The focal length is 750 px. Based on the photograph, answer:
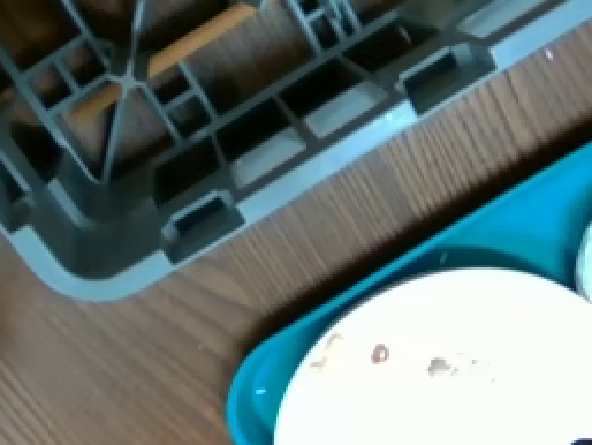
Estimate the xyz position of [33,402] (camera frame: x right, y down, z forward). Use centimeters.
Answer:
(-13.6, 9.3, 37.6)

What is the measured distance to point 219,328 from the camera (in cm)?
38.0

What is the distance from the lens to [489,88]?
0.36 metres

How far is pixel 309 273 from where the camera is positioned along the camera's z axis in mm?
378

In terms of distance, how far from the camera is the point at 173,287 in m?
0.37

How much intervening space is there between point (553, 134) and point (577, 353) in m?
0.11

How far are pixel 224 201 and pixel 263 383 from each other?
0.530 feet

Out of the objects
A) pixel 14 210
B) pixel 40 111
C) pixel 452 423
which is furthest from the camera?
pixel 452 423

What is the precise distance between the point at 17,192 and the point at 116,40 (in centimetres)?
9.2

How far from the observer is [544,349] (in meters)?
0.41

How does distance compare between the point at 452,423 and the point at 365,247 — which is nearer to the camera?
the point at 365,247

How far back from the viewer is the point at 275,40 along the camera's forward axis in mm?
324

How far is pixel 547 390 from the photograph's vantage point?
415mm

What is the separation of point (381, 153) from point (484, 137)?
0.05m

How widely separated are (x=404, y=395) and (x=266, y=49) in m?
0.20

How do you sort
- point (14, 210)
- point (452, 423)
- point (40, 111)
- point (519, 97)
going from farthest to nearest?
1. point (452, 423)
2. point (519, 97)
3. point (40, 111)
4. point (14, 210)

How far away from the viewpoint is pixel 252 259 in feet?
1.21

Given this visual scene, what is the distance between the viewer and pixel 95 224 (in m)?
0.28

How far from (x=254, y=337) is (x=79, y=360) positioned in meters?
0.09

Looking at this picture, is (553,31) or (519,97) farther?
(519,97)

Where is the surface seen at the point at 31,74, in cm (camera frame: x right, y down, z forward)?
(-11.2, -6.2, 30.4)

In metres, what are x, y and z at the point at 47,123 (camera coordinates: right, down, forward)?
(-0.108, -0.043, 0.314)

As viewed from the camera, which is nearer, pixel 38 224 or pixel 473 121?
pixel 38 224
